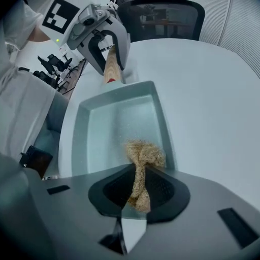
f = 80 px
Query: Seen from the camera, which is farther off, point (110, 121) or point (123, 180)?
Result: Point (110, 121)
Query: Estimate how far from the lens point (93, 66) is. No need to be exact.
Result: 14cm
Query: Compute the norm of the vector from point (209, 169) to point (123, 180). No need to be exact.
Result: 13cm
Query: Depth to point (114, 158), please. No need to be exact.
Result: 13cm
